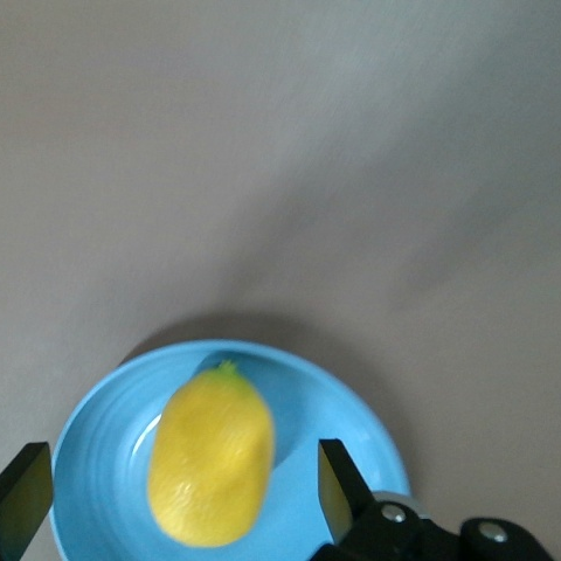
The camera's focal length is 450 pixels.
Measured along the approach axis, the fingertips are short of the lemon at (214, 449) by 4.6 cm.
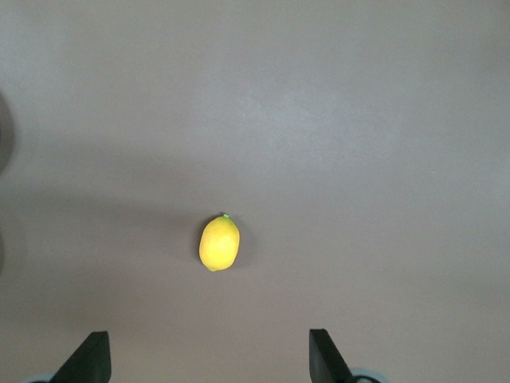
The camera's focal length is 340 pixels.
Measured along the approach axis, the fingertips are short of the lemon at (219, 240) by 35.2 cm.
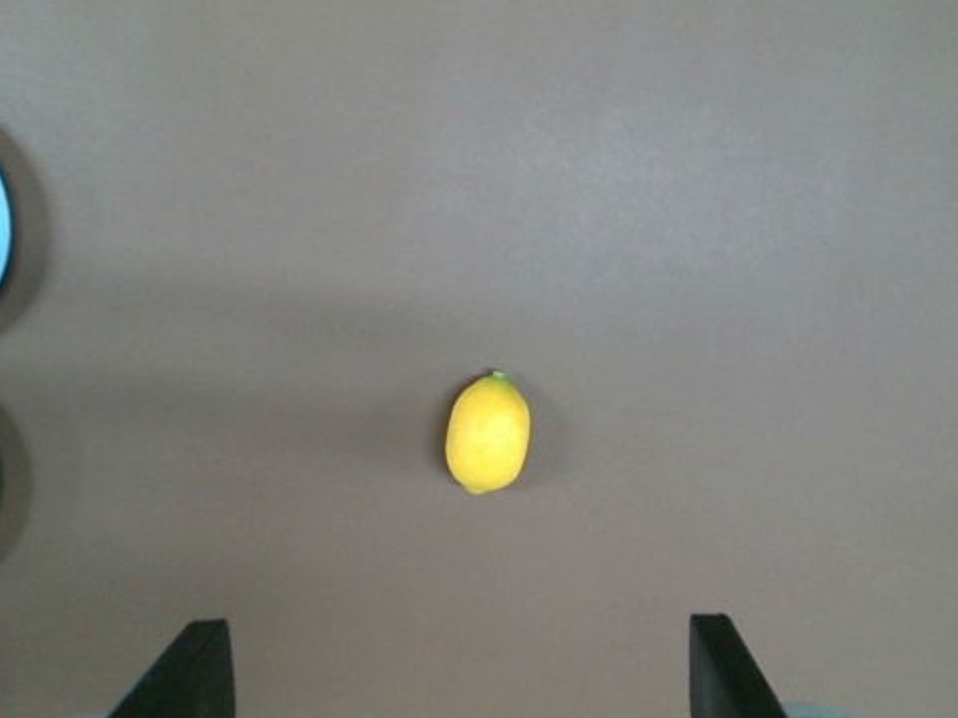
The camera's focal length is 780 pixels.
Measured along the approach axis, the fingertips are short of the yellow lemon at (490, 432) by 39.4 cm.
